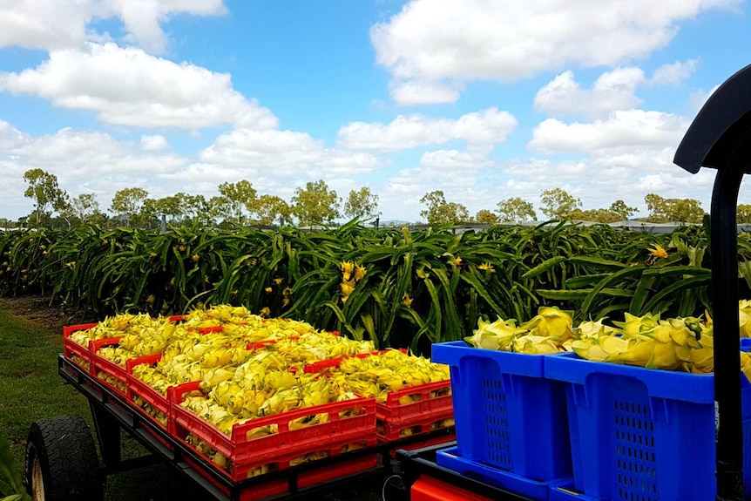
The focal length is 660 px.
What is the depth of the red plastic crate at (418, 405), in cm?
276.0
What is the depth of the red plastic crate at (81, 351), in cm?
459.0
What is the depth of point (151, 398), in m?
3.19
